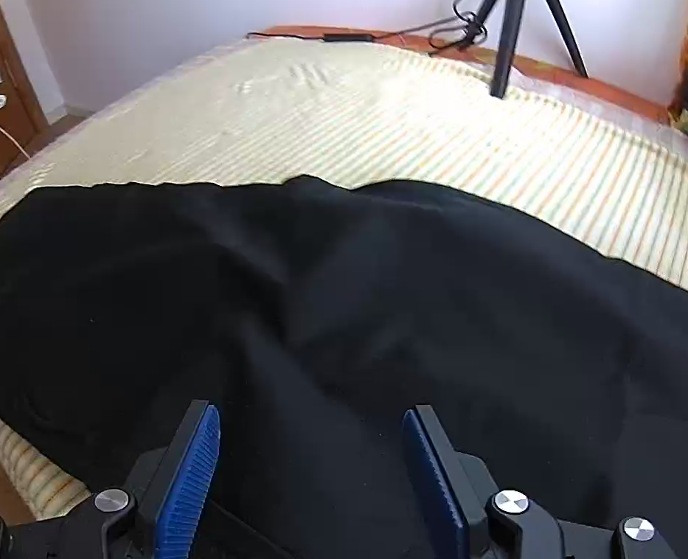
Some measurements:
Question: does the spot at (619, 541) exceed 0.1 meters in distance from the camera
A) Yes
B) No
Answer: B)

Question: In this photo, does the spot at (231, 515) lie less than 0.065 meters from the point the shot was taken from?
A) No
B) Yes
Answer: A)

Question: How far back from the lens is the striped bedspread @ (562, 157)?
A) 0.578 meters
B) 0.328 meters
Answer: B)

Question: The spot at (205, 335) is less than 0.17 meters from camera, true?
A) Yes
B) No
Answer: B)

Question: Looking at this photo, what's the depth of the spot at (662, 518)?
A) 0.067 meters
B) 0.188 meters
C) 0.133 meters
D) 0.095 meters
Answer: C)

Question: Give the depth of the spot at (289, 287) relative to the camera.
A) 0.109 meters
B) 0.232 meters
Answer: B)

